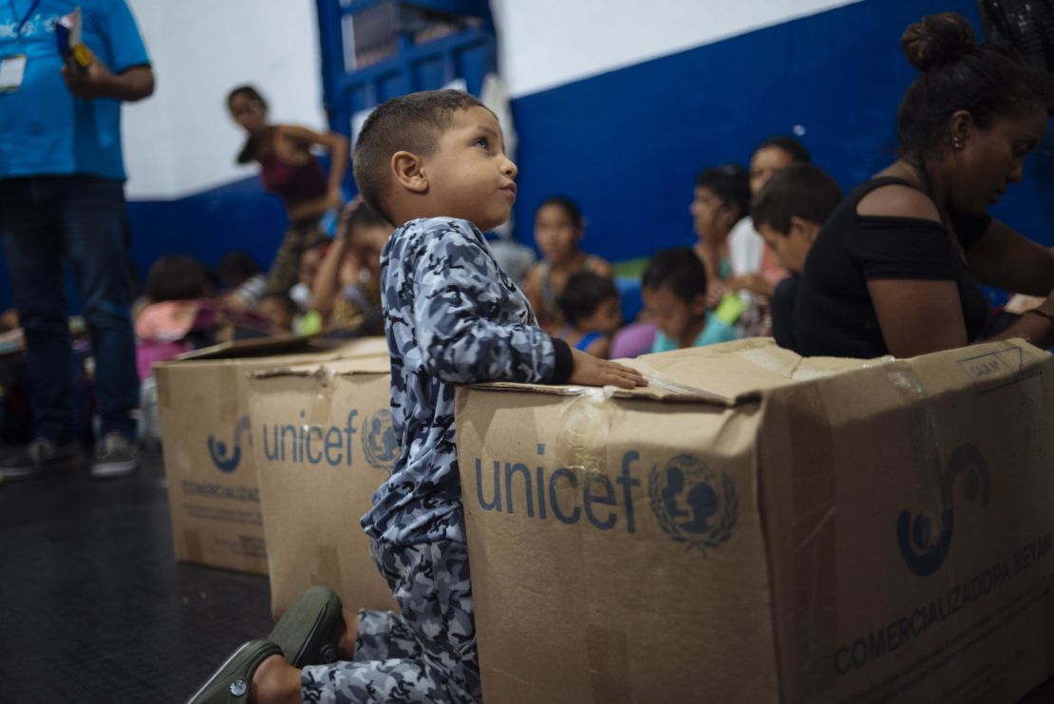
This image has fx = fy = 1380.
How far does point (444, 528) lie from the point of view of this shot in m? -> 1.89 m
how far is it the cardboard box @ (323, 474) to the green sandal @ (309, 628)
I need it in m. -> 0.30 m
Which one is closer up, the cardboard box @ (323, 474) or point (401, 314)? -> point (401, 314)
